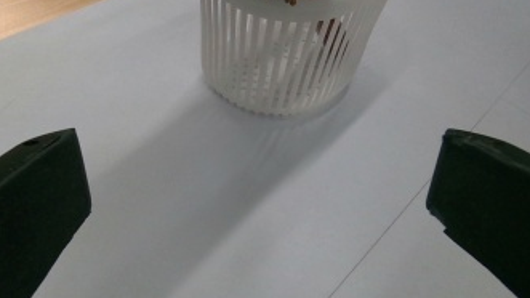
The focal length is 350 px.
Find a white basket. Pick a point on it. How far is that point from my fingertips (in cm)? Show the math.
Where the fingertips would meet: pixel (249, 158), depth ≈ 10.8 cm
White basket: pixel (279, 58), depth ≈ 19.5 cm
Forward = object depth - fingertip depth = 19.5 - 10.8 = 8.7 cm
Right of the fingertips ≈ 2.1 cm
Down from the fingertips ≈ -6.0 cm
Straight-line distance = √(forward² + right² + down²) = √(8.7² + 2.1² + (-6.0)²) = 10.8 cm
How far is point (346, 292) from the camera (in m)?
0.184
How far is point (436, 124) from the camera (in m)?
0.257
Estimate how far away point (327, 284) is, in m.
0.185
